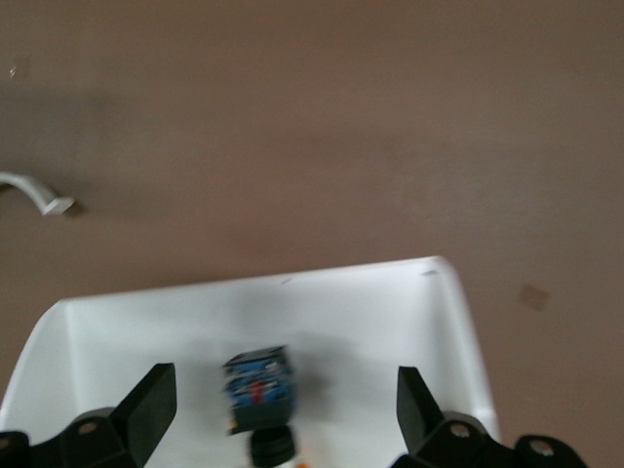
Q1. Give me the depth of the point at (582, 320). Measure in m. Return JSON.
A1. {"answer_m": 0.419}

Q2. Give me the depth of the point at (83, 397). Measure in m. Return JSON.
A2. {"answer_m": 0.268}

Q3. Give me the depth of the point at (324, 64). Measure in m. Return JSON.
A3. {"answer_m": 0.444}

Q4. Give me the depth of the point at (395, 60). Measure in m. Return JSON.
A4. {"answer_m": 0.436}

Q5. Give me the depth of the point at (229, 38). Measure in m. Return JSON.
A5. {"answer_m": 0.455}

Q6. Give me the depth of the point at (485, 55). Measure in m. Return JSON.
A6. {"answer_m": 0.425}

